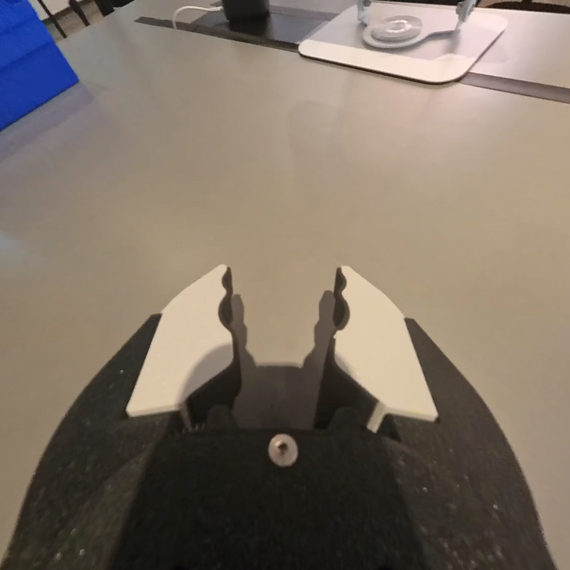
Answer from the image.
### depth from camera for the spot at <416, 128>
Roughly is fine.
Looks like 24 cm.

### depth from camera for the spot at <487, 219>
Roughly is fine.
Looks like 19 cm.

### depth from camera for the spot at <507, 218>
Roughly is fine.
Looks like 18 cm.

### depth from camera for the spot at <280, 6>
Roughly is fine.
Looks like 43 cm.

